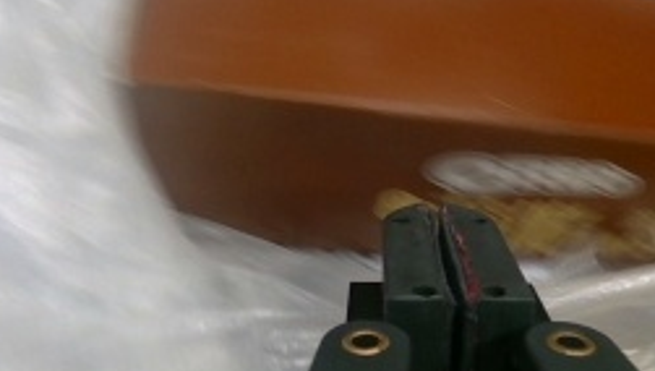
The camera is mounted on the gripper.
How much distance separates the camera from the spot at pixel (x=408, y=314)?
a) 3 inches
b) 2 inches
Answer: a
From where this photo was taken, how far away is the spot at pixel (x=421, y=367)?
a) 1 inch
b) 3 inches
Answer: b
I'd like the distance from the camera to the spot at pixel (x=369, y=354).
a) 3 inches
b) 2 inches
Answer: a
